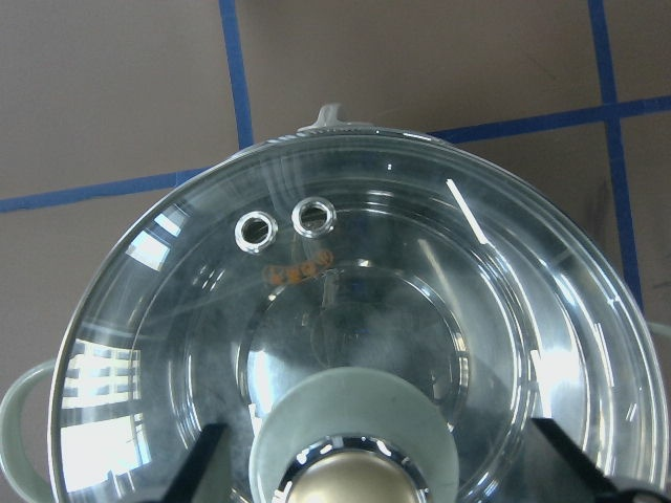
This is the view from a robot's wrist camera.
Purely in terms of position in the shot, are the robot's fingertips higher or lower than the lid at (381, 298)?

Lower.

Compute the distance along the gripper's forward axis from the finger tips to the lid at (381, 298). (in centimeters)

11.3 cm.

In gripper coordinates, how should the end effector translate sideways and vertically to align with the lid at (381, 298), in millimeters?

12 mm to the right; 22 mm up.

